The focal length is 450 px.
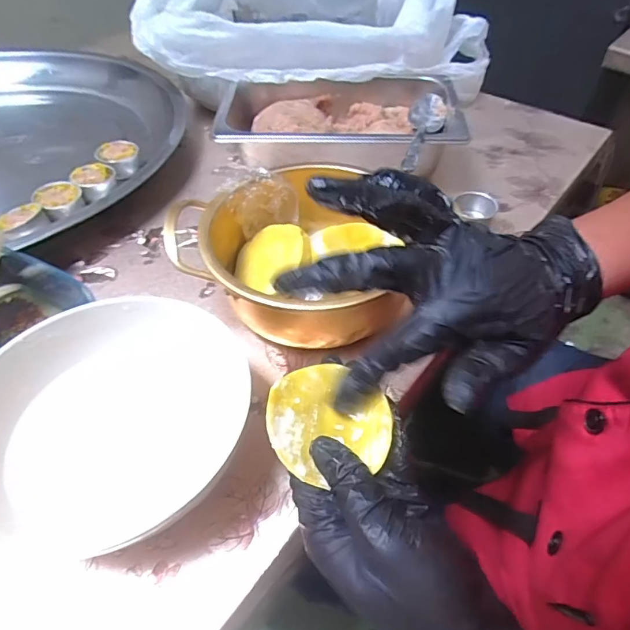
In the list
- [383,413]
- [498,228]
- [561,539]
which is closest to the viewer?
[383,413]

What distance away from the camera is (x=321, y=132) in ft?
1.552

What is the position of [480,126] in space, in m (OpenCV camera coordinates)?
(0.223, -0.249, 0.601)

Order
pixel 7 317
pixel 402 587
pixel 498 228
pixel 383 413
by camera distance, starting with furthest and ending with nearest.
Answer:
pixel 498 228 → pixel 7 317 → pixel 383 413 → pixel 402 587

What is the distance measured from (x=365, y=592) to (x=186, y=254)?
34.2 cm

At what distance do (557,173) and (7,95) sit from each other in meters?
0.727

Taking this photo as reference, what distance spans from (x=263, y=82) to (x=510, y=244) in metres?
0.410

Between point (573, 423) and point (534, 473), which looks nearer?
point (573, 423)

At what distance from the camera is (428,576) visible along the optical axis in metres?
0.184

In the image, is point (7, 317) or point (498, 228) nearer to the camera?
point (7, 317)

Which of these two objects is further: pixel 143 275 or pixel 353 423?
pixel 143 275

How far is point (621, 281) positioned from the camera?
262 millimetres

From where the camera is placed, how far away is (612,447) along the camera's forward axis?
271mm

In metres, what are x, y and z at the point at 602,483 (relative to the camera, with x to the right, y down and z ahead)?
(0.188, 0.110, 0.269)

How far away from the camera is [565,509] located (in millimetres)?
293

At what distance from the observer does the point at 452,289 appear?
8.53 inches

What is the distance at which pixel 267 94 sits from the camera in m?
0.559

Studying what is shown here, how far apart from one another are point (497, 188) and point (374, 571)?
44.0 cm

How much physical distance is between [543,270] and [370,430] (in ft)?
0.431

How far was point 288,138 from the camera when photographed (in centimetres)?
45.8

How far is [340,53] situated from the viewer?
0.549m

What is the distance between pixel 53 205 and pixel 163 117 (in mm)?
203

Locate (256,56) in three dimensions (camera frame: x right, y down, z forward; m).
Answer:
(-0.062, -0.287, 0.532)
